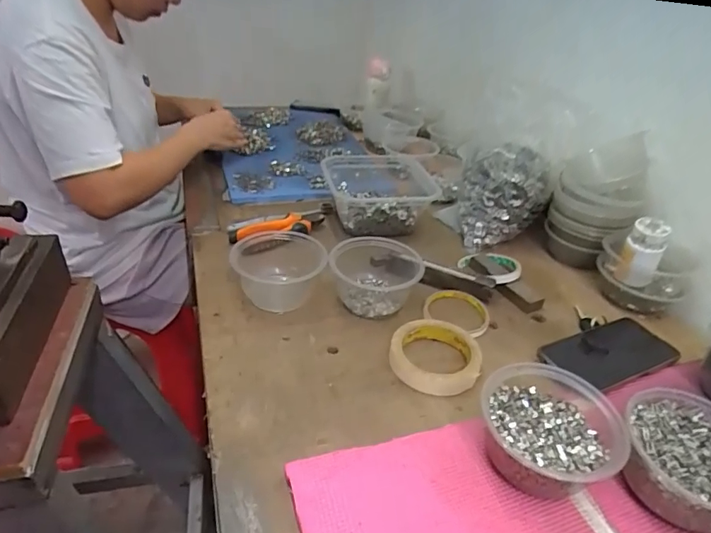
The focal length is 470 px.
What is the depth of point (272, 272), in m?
0.58
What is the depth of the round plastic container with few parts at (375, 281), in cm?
61.4
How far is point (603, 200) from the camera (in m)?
0.65
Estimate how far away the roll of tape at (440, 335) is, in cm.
52.5
